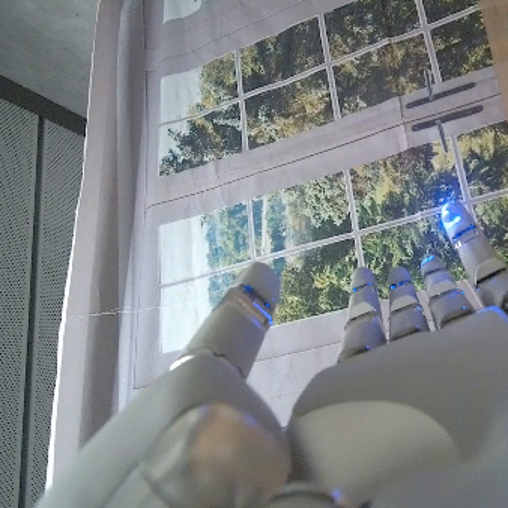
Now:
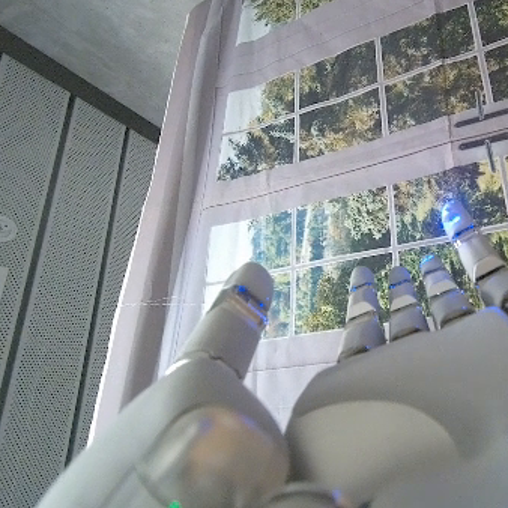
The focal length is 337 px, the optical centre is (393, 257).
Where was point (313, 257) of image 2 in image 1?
[274, 249]
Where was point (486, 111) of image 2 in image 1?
[435, 91]
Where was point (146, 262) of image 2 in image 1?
[89, 269]
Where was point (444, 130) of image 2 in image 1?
[396, 111]
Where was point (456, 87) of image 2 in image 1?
[404, 67]
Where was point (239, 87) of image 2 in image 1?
[173, 71]
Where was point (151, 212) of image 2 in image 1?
[87, 214]
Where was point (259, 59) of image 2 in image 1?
[192, 38]
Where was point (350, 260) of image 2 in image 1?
[313, 249]
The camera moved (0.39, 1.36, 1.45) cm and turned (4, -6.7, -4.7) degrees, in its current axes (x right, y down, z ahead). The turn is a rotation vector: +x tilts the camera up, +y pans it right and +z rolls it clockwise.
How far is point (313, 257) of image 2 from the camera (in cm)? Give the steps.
In image 1: (274, 249)
Lens distortion: small
Without the rotation = (274, 249) rotated by (-4, 6.7, 4.7) degrees = (317, 265)
Shift in y = 265 - 257 = 8 px, too small to triangulate
Depth ≈ 60.6 cm
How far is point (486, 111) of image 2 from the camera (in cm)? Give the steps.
In image 1: (435, 91)
Lens distortion: small, but non-square pixels can throw off triangulation
Depth ≈ 58.4 cm
